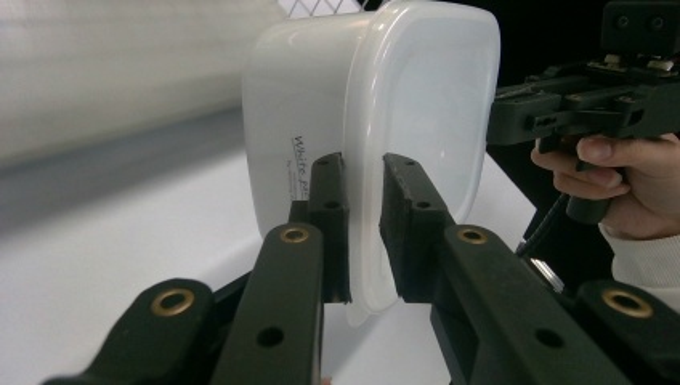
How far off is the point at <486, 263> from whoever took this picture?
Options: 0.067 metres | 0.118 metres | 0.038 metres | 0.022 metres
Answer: 0.067 metres
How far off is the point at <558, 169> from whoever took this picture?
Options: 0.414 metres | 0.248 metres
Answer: 0.248 metres
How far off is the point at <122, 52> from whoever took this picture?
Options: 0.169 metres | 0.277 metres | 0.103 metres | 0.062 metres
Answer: 0.277 metres
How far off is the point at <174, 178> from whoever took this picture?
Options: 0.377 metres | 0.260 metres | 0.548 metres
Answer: 0.260 metres
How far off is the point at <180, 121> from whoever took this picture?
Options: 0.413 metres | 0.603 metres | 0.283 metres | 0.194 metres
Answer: 0.283 metres
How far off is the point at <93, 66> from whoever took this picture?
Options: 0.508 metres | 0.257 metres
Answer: 0.257 metres
